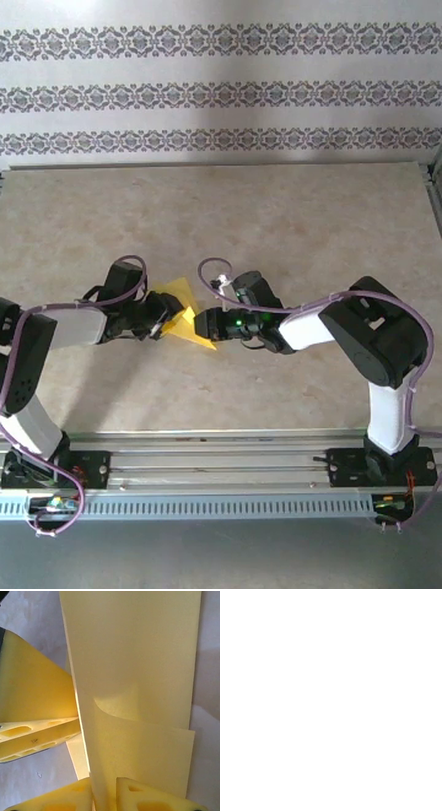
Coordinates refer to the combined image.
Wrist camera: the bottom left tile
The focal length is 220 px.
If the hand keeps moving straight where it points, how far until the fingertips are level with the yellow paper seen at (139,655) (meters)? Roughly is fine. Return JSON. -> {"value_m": 0.04}
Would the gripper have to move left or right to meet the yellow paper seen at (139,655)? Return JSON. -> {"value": "right"}
